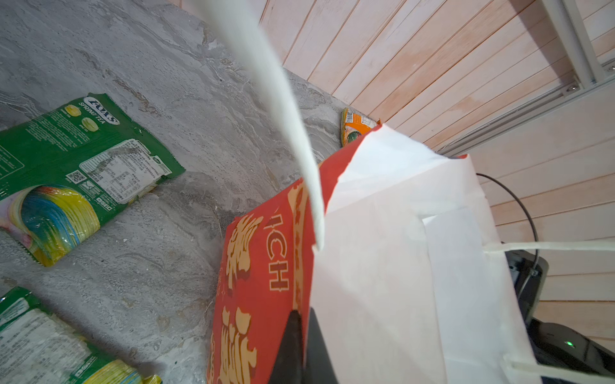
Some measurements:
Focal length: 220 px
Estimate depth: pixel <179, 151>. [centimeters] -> 32.4 centimeters
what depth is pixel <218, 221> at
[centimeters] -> 32.1 centimeters
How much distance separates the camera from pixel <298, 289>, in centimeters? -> 9.2 centimeters
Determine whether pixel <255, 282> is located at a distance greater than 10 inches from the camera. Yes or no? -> no
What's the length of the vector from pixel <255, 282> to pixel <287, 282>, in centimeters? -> 3.5 centimeters
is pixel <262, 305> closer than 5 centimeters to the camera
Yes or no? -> no
